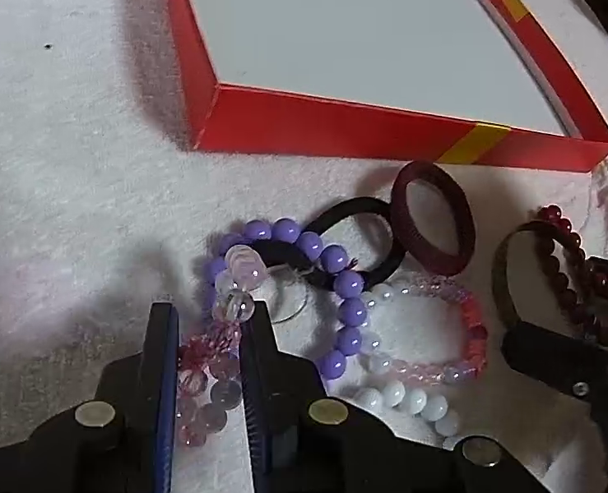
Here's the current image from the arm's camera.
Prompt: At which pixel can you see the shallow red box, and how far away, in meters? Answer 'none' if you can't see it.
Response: (332, 124), 0.180m

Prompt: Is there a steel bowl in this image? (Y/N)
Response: N.

